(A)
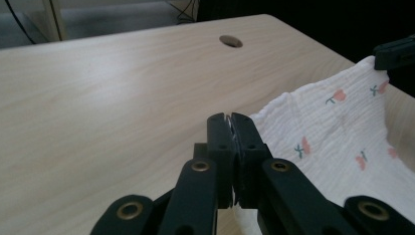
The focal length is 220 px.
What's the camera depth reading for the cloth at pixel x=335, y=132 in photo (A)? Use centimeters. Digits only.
25.4
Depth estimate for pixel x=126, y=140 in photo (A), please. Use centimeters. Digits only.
22.4
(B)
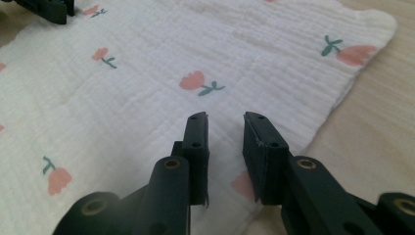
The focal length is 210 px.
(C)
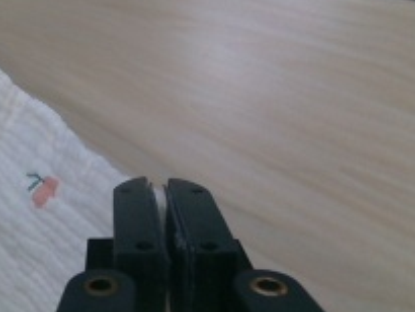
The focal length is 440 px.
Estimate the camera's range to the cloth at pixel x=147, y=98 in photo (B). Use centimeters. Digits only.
14.3
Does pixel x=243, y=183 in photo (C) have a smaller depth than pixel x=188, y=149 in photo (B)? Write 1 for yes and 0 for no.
0
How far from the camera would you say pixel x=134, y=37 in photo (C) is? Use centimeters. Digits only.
35.6
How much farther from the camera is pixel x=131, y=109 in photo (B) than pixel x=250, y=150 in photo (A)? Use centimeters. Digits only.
6.2
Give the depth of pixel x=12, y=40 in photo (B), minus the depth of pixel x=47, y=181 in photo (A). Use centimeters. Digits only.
3.7
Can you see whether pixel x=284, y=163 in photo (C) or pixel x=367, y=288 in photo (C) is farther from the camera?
pixel x=284, y=163 in photo (C)
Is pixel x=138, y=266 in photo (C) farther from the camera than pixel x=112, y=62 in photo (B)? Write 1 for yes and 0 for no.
0
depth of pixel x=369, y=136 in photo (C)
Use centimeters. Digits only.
26.9
